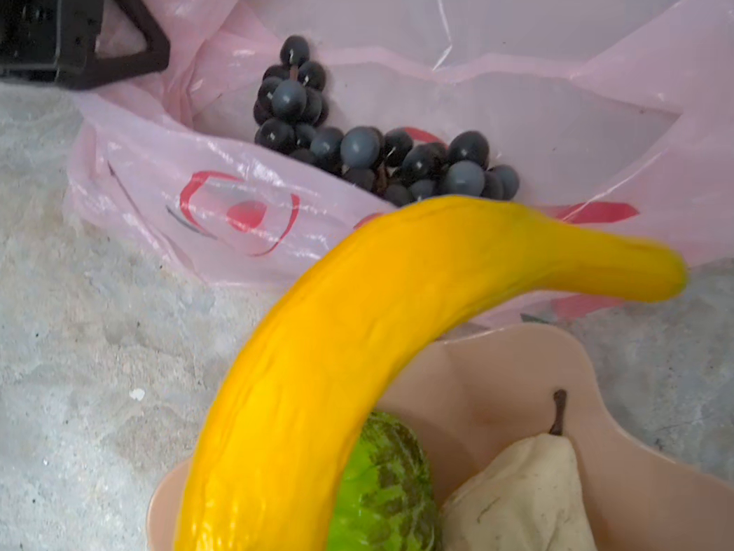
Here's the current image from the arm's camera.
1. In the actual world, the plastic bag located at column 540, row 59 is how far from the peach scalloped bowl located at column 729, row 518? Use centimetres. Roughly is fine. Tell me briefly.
Somewhere around 25 cm.
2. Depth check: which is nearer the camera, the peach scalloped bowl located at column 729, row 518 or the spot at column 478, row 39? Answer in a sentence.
It's the peach scalloped bowl located at column 729, row 518.
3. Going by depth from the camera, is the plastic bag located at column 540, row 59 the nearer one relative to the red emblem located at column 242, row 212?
no
